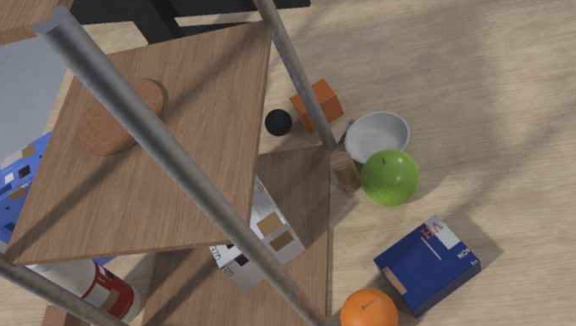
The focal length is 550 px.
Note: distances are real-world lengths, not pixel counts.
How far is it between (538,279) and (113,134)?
463 millimetres

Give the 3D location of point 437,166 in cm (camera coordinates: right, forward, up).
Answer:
(19.0, 68.7, -0.4)

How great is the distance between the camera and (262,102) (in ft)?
1.703

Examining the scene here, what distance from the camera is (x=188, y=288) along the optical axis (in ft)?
2.301

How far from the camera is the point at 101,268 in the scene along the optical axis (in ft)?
2.192

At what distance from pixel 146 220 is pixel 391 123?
0.384 m

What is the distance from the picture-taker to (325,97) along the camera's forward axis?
753 millimetres

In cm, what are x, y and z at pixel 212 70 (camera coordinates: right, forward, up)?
(-7.7, 56.4, 9.5)

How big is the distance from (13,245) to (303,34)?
22.28 inches

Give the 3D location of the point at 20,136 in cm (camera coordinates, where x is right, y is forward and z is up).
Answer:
(-116.7, 244.3, 11.5)

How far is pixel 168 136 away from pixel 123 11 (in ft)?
2.111

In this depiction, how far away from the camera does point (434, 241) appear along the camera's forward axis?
601mm

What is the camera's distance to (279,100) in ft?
2.775

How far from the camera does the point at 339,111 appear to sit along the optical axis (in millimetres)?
776

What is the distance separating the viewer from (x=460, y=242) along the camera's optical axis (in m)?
0.590

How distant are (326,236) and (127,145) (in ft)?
0.882

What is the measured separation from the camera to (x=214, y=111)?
52.8 cm
